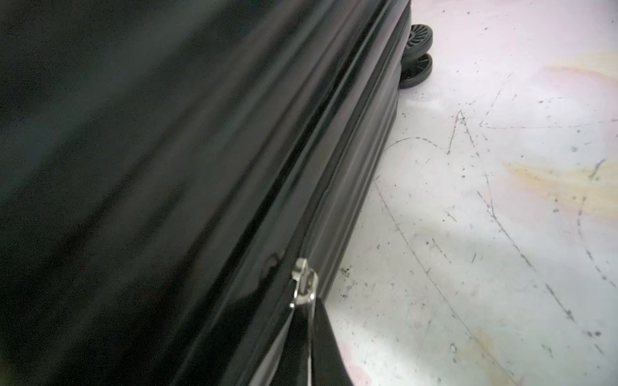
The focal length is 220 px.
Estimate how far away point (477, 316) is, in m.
0.152
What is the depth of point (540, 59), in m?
0.207
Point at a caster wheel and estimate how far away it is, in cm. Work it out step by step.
Pixel: (419, 42)
Endpoints: (413, 60), (425, 24)
Span in pixels = √((425 - 413)² + (60 - 24)²) = 38 px
True span ≈ 4.1 cm
Depth = focal length × true span / span in pixels = 220 × 4.1 / 38 = 23.7 cm
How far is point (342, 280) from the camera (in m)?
0.198
